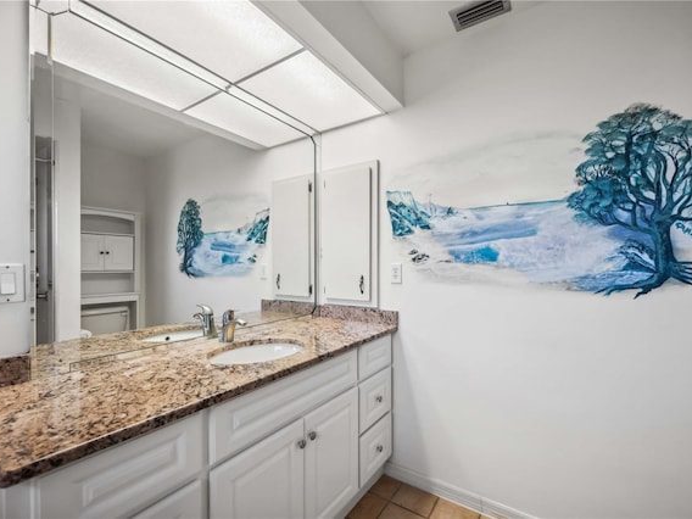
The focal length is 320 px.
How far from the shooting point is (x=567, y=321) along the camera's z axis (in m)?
1.46

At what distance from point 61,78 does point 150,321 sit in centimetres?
97

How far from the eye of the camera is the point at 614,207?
1.36 m

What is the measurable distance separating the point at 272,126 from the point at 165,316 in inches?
52.6

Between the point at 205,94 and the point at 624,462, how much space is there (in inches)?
103

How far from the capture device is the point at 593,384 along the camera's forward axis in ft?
4.64

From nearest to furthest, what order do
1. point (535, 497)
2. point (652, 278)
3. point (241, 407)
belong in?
point (241, 407), point (652, 278), point (535, 497)

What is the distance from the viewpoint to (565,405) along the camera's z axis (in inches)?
57.8

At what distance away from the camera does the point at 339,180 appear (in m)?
2.14

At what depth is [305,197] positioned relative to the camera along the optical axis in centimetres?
225

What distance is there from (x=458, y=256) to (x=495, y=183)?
414 mm

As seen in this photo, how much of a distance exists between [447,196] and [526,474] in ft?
4.76

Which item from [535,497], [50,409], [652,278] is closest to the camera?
[50,409]

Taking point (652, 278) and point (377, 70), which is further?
point (377, 70)

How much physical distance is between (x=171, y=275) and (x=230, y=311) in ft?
1.21

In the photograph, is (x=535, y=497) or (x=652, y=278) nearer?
(x=652, y=278)

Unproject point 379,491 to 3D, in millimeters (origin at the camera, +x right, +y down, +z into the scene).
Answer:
(192, 1312, 1814)

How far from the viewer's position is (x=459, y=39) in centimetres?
175

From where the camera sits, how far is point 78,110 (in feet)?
4.00

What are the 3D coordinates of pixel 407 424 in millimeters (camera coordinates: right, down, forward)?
(367, 977, 1894)

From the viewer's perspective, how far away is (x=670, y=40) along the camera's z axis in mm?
1270

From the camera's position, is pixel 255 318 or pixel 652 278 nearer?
pixel 652 278

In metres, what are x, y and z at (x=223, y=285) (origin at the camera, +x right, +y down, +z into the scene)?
(-0.68, 0.14, 1.80)
